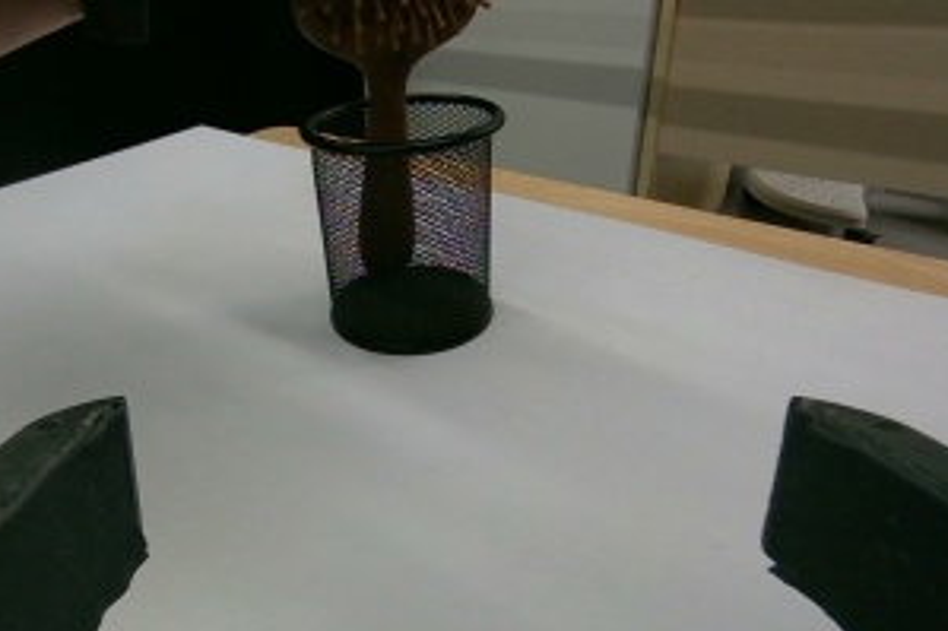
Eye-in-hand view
**Please work out how wide the pen cup is. (Unit: inches)**
Roughly 3.0 inches

